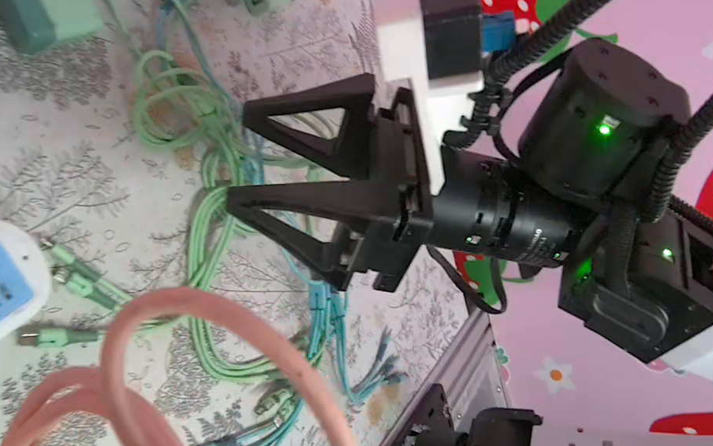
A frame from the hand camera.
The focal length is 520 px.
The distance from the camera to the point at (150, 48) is 381mm.
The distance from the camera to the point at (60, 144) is 319mm.
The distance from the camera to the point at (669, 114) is 248mm.
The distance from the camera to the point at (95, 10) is 319mm.
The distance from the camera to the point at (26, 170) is 301mm.
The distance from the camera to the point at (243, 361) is 407mm.
